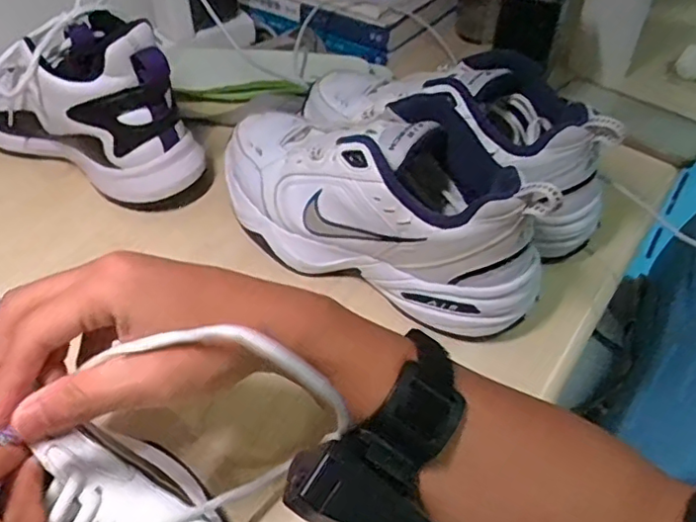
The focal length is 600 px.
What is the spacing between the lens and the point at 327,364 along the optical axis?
0.280 meters

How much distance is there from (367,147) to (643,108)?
37.5 centimetres

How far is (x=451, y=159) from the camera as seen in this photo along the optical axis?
0.428 meters

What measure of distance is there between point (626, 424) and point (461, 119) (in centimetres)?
38.4

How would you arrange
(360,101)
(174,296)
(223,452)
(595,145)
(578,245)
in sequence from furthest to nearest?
(360,101)
(578,245)
(595,145)
(223,452)
(174,296)

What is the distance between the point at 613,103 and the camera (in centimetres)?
62.5

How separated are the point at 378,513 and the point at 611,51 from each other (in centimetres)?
93.9

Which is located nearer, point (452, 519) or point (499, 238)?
point (452, 519)

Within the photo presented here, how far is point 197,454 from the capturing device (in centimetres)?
35.6

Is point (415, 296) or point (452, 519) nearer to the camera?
point (452, 519)

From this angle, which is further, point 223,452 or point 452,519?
point 223,452

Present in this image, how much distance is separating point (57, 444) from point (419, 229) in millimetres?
227

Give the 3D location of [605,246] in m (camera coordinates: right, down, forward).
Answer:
(0.201, -0.011, 0.467)

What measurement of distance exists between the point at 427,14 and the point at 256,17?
0.229 metres

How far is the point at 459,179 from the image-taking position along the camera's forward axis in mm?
431

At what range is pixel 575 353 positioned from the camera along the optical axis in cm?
44.1

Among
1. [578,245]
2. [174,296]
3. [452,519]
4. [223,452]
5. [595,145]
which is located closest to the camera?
[174,296]

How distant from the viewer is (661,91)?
0.663 meters

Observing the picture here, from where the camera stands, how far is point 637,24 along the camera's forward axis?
83.6 centimetres

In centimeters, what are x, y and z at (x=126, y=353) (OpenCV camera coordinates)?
(-9.4, 3.9, 25.2)

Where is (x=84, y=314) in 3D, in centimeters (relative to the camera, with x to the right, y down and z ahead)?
(-11.1, 2.3, 25.3)

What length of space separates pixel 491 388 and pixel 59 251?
360 millimetres

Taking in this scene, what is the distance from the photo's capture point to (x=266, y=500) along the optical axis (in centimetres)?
33.1
